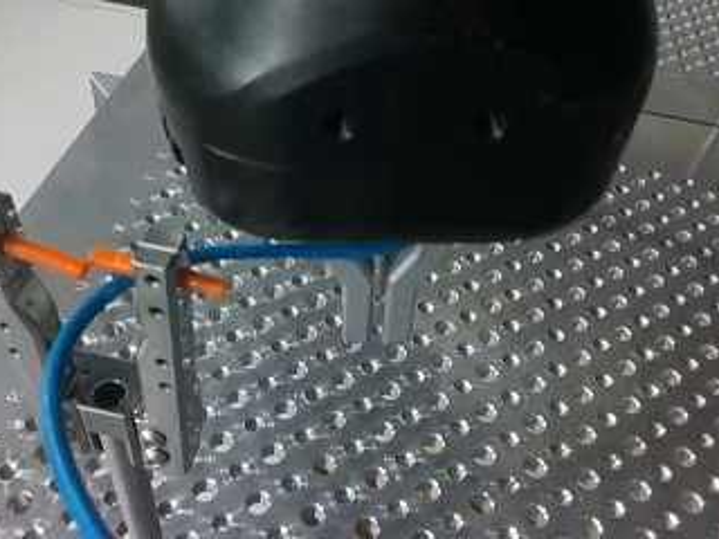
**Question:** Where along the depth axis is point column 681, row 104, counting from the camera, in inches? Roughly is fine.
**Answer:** 19 inches

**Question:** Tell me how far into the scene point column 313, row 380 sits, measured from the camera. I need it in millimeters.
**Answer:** 283 millimeters

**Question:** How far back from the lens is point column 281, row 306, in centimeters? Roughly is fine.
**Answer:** 31 centimeters

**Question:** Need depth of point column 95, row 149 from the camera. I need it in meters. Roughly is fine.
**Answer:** 0.37 meters

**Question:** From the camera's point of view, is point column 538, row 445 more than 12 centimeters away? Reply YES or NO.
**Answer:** YES

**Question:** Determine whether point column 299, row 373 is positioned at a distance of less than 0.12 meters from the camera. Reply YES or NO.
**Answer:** NO

